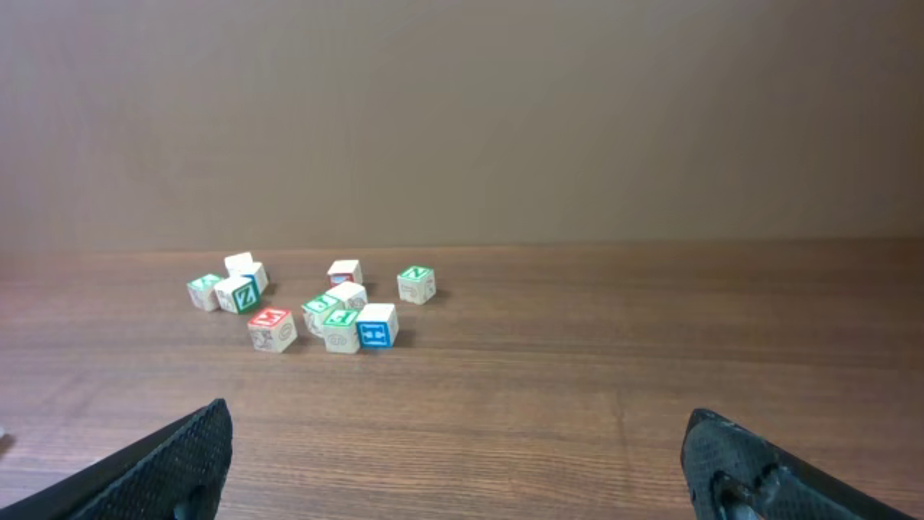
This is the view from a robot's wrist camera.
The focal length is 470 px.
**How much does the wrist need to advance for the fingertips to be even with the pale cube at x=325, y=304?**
33.0 centimeters

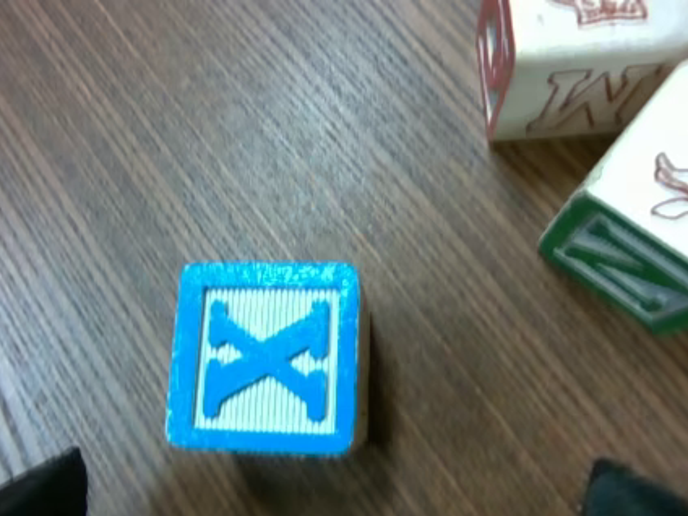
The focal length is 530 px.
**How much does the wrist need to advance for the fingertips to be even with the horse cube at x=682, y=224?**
0.5 centimeters

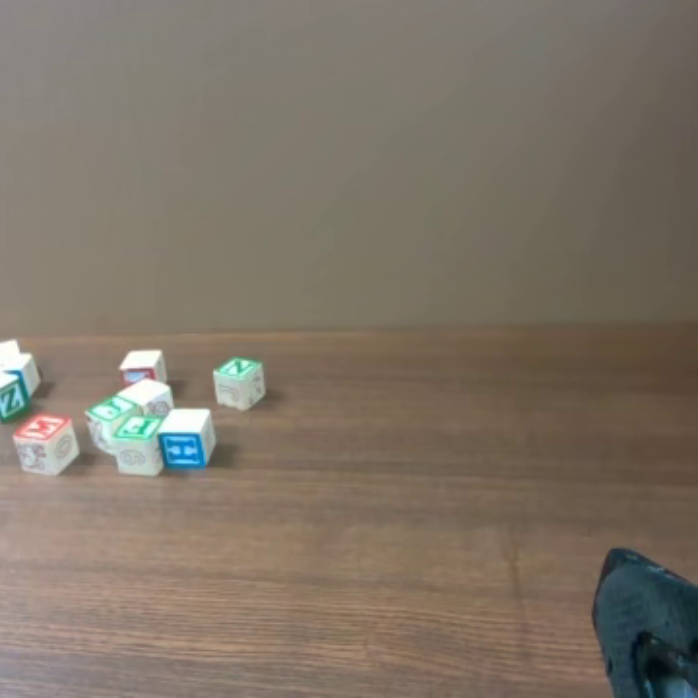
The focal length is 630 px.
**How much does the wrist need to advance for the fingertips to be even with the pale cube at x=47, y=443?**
29.5 centimeters

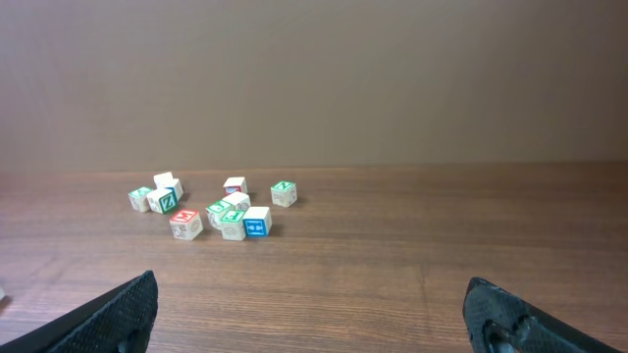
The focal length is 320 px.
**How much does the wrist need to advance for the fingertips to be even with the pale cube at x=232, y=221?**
29.1 centimeters

